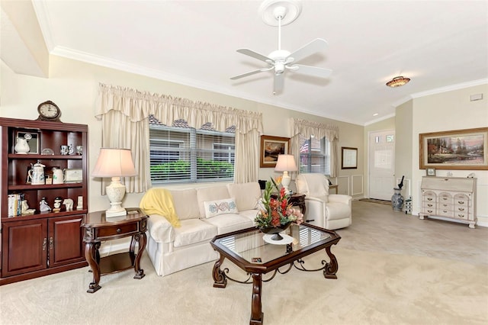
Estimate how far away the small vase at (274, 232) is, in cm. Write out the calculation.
Edges: (259, 229), (290, 223)
Real size ≈ 32.5 cm
Size in the image = √((290 - 259)² + (229 - 223)²) = 32 px
Focal length ≈ 210 px
Distance = focal length × real size / size in the image = 210 × 32.5 / 32 = 213.3 cm
